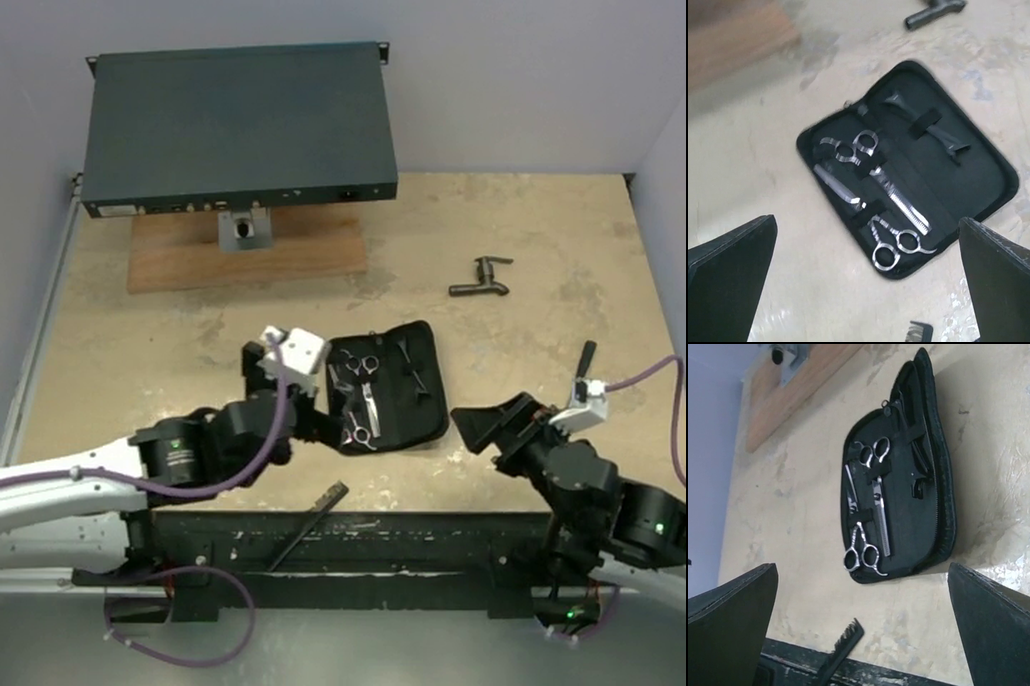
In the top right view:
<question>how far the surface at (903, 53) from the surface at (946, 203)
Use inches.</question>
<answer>9.2 inches</answer>
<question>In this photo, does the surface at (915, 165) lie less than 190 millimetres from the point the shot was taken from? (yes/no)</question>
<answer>no</answer>
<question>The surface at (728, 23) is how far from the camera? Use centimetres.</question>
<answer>44.7 centimetres</answer>
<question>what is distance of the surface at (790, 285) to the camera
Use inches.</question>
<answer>12.7 inches</answer>
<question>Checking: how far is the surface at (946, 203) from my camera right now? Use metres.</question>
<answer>0.345 metres</answer>
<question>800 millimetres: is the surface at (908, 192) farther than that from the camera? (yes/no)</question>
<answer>no</answer>
